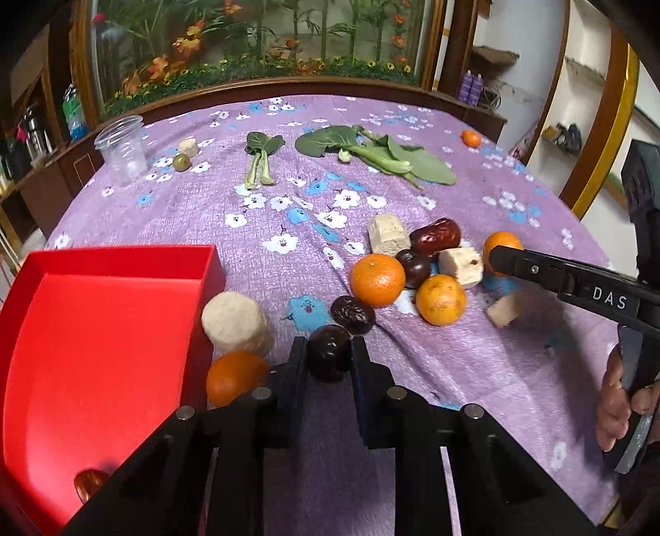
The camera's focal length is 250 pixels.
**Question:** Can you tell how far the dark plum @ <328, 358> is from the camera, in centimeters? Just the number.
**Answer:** 11.3

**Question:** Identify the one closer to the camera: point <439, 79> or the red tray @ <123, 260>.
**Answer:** red tray @ <123, 260>

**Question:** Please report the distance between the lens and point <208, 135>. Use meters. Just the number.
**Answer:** 0.337

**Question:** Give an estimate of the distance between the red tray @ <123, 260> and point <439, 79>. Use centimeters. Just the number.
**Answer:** 180.0

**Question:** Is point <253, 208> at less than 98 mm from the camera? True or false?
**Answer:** False.

